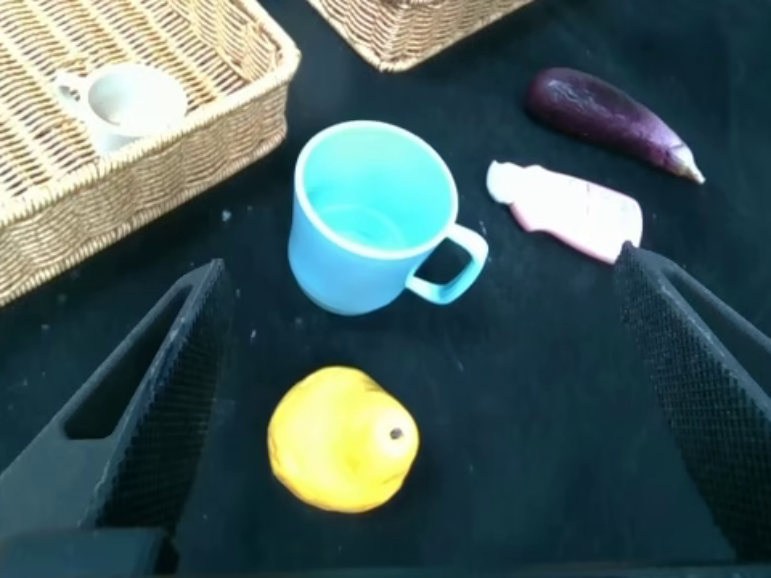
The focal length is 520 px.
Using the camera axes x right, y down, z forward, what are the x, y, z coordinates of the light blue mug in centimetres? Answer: (-0.3, -6.0, 30.1)
